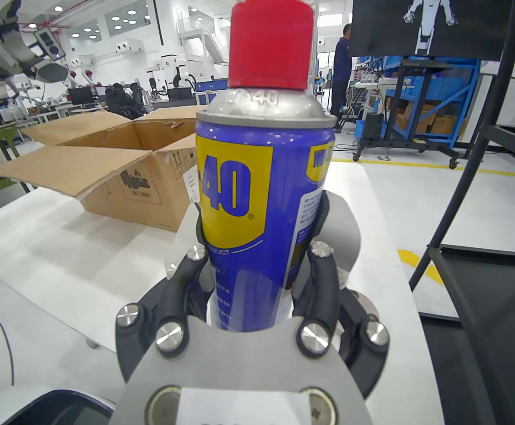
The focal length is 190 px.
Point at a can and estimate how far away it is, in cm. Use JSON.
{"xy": [265, 145], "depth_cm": 6.4}
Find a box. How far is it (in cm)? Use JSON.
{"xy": [124, 182], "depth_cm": 33.7}
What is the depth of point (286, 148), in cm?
6.5
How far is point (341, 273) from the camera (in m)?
0.09
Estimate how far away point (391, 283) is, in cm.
25.3
